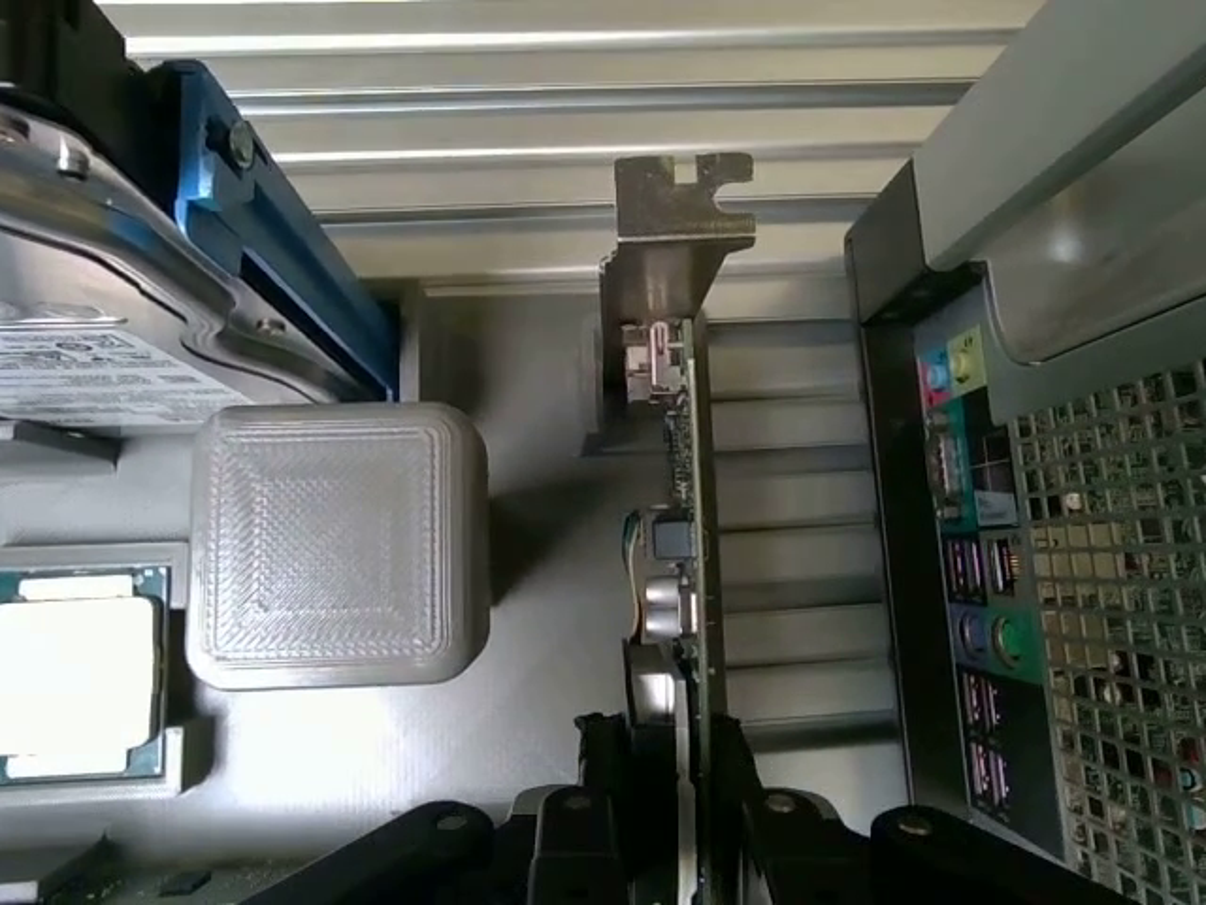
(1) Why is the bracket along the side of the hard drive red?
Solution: It isn't red; it's blue.
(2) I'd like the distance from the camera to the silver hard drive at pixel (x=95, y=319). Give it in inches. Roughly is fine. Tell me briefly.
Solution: The depth is 4 inches.
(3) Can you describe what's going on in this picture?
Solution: A black gripper is holding a thin circuit board with a metal bracket upright above a grey surface with recessed holders. Around it are a metal drive with a blue bracket, a processor chip, a translucent rounded-square lid or container, and a computer case with ports and a mesh panel. Ridged metallic-looking panels fill the background.
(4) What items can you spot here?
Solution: Circuit card, gripper, hard drive, processor chip, translucent square container, computer case
